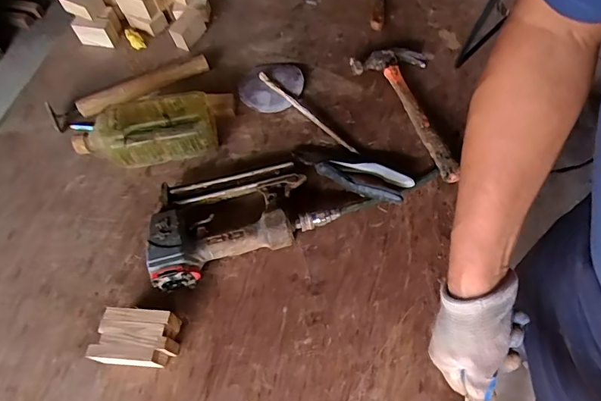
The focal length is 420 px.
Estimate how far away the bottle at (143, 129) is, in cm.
67.1
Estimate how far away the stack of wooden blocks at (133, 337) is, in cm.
53.9
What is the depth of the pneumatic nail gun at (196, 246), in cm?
61.6
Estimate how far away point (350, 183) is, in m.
0.632
